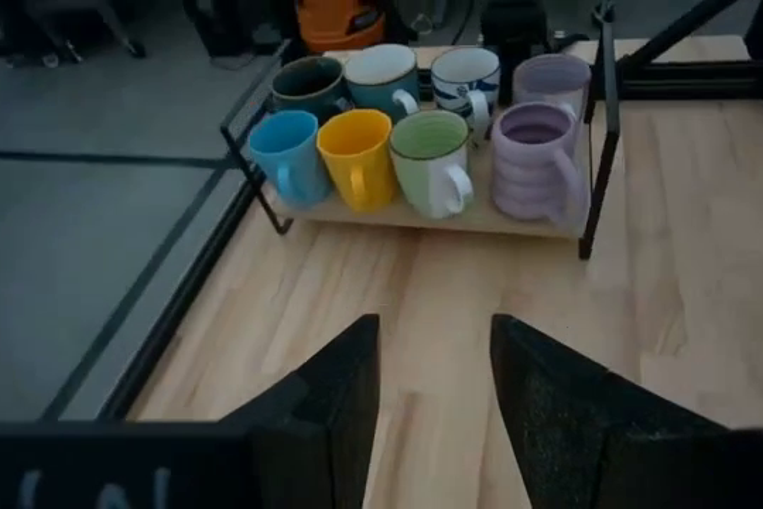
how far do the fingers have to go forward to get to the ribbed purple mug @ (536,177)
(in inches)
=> 14.7
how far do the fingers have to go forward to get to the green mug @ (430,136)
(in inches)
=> 17.0
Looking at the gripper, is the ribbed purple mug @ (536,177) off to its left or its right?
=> right
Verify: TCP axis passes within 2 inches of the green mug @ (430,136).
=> Yep.
